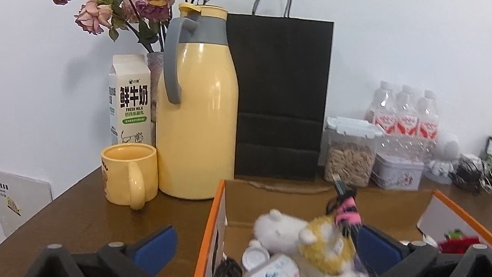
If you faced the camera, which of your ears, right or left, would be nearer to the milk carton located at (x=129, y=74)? right
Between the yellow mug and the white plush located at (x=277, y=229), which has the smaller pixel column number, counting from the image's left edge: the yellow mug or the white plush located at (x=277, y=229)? the yellow mug
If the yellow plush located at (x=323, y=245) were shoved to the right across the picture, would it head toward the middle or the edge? the edge
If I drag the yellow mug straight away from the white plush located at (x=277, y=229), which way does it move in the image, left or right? left
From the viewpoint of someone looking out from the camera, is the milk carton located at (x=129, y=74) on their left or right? left
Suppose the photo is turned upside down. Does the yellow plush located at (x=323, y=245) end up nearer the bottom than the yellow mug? no
